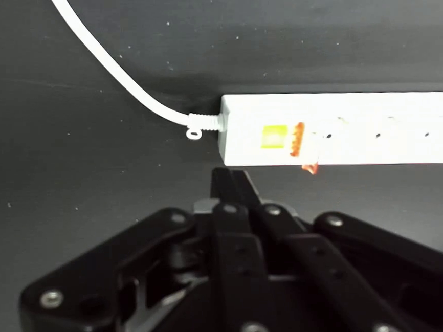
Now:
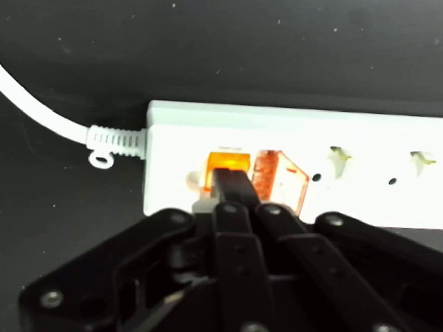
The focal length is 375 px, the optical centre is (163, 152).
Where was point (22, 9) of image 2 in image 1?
[146, 47]
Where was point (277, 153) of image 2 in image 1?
[303, 123]
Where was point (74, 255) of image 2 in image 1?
[171, 197]
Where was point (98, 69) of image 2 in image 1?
[191, 79]
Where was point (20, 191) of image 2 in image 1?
[139, 157]
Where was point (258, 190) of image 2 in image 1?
[294, 146]
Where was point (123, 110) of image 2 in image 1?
[205, 102]
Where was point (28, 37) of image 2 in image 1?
[149, 63]
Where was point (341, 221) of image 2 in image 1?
on the gripper
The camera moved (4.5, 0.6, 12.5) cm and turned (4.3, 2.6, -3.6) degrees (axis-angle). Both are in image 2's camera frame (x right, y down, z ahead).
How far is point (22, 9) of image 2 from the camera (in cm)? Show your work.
Same point in image 1: (146, 47)
Lens distortion: small
With the camera's turn undone = (146, 47) rotated by (-4.3, -2.6, 3.6) degrees = (135, 75)
Parallax in x = 135 - 22 = 113 px
Pixels from centre = 135 - 163 = -28 px
Depth = (focal length * move right - pixels from centre * move ahead) / parallax = (375 * 4.5 - (-28) * 12.5) / 113 = (1687.5 - (-350)) / 113 = 2037.5 / 113 = 18.0 cm
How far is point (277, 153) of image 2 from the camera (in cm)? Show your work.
Same point in image 1: (303, 123)
Lens distortion: small
With the camera's turn undone = (303, 123) rotated by (-4.3, -2.6, 3.6) degrees = (284, 160)
Parallax in x = 284 - 277 = 7 px, too small to triangulate
Estimated depth: about 18.3 cm
